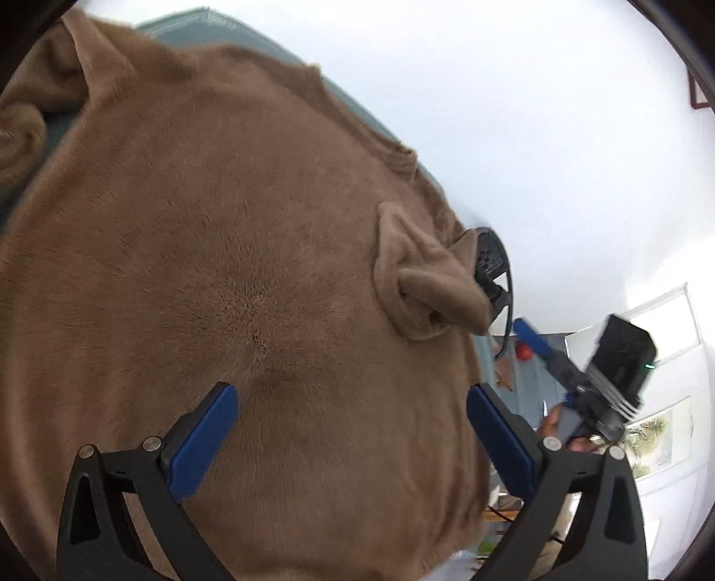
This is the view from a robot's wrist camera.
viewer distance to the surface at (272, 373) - 0.152 m
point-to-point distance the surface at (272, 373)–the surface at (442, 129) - 0.686 m
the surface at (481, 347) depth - 0.458 m
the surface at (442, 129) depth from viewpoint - 0.567 m
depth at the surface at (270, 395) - 0.146 m
